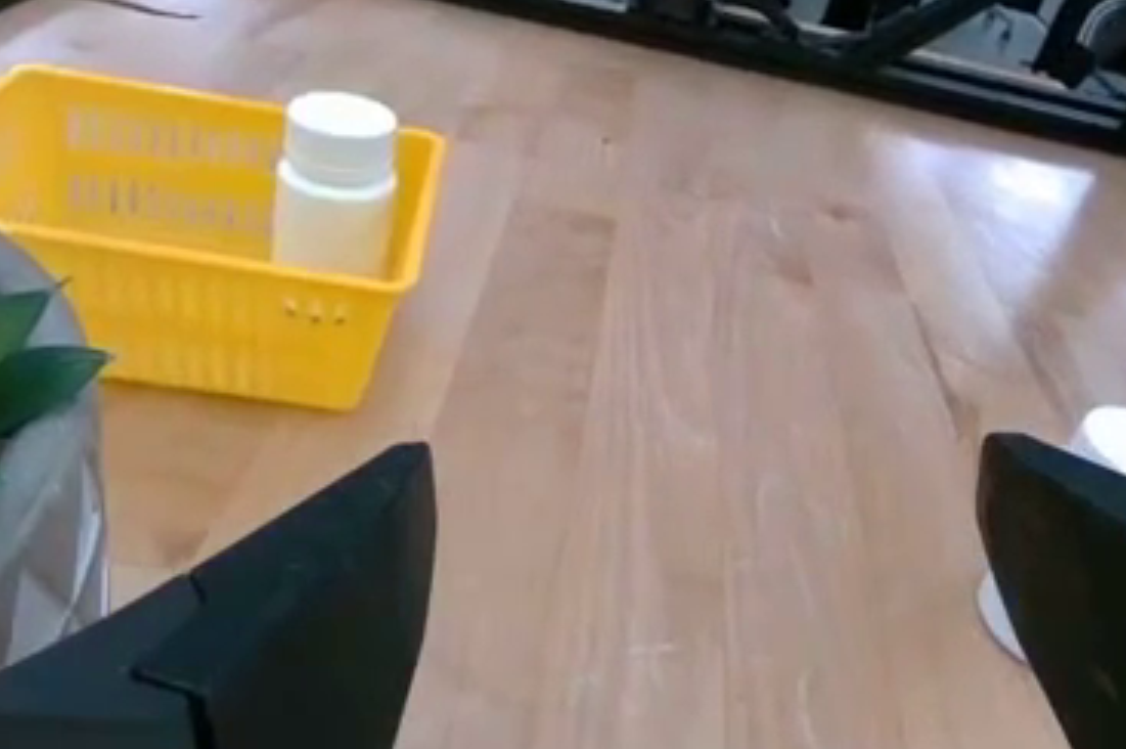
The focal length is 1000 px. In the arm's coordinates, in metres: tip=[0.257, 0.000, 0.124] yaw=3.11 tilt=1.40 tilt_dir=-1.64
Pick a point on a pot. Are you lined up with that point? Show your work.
Pot: pixel (19, 563)
Going straight down, the gripper lands: below the image
Error right in the image ~ -0.070 m
Error up in the image ~ -0.010 m, ignoring height (the point only appears above the landing spot because of the viewpoint)
Image right, in the arm's axes = (cos(yaw), sin(yaw)) = (cos(3.11), sin(3.11)) = (-1.000, 0.032)
Image up, in the arm's axes = (-sin(yaw), cos(yaw)) = (-0.032, -1.000)
Move = error right * image right + error up * image up = -0.070 * (-1.000, 0.032) + (-0.010) * (-0.032, -1.000) = (0.070, 0.008) m
New position = tip + move = (0.257, 0.000) + (0.070, 0.008) = (0.327, 0.008) m
Distance to move = sqrt(0.070**2 + 0.008**2) = 0.070 m
Lined up (within 0.02 m)? 0.070 >= 0.02, so no
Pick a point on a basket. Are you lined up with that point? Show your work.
Basket: pixel (115, 173)
Going straight down, the gripper lands: below the image
Error right in the image ~ -0.173 m
Error up in the image ~ 0.246 m
Image right, in the arm's axes = (cos(yaw), sin(yaw)) = (cos(3.11), sin(3.11)) = (-1.000, 0.032)
Image up, in the arm's axes = (-sin(yaw), cos(yaw)) = (-0.032, -1.000)
Move = error right * image right + error up * image up = -0.173 * (-1.000, 0.032) + 0.246 * (-0.032, -1.000) = (0.165, -0.252) m
New position = tip + move = (0.257, 0.000) + (0.165, -0.252) = (0.422, -0.252) m
Distance to move = sqrt(0.165**2 + (-0.252)**2) = 0.301 m
Lined up (within 0.02 m)? 0.301 >= 0.02, so no
